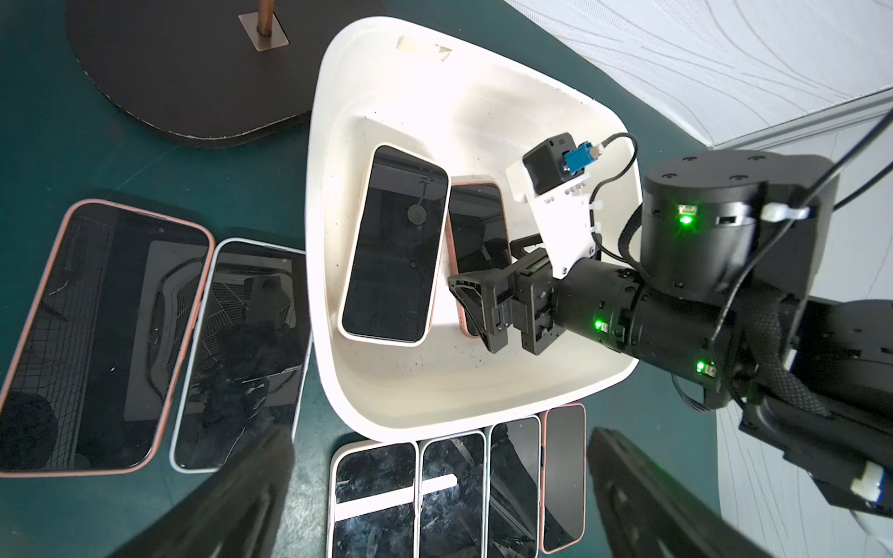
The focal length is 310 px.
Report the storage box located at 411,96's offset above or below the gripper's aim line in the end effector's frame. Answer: 91 millimeters up
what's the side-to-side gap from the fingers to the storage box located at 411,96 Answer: 27 millimeters left
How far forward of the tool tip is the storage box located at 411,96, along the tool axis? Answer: 256 millimeters
